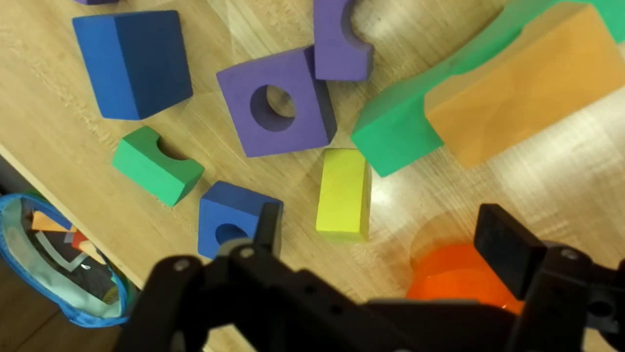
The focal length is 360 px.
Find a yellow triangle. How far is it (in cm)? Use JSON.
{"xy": [343, 190], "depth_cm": 30.8}
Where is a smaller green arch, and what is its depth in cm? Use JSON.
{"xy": [159, 165], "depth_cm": 34.6}
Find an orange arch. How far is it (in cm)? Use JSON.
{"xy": [527, 87], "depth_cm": 15.7}
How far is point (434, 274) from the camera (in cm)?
30.1
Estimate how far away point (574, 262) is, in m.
0.11
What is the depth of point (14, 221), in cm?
62.1
